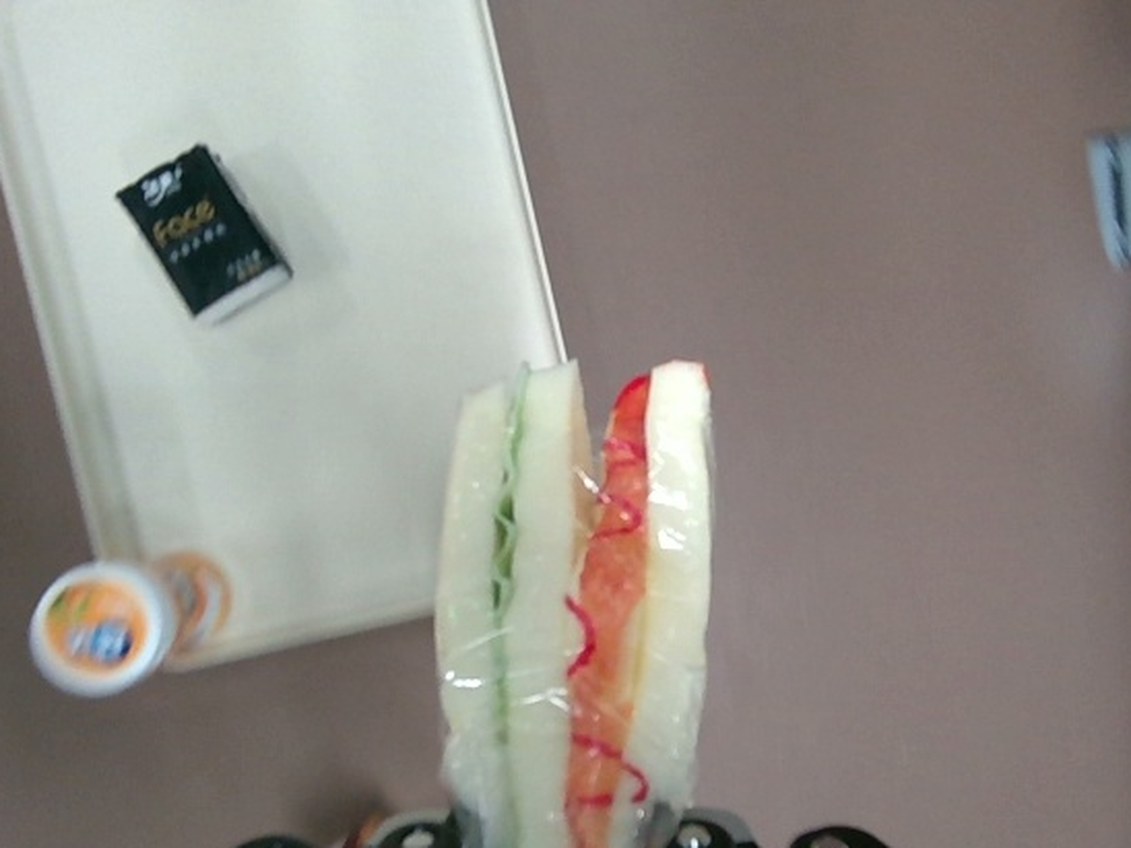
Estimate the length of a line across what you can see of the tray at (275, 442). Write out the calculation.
Actual span ≈ 27.0 cm
Opposite edges: (42, 342), (536, 232)
Span in the image = √((536 - 42)² + (342 - 232)²) = 506 px
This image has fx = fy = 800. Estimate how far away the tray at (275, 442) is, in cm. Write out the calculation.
Distance from the camera = focal length × actual span / span in the image = 800 × 27.0 / 506 = 42.7 cm
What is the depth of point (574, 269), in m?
0.445
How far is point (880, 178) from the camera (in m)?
0.460
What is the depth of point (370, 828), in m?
0.436
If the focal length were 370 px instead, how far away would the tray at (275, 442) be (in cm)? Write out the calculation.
Distance from the camera = focal length × actual span / span in the image = 370 × 27.0 / 506 = 19.7 cm
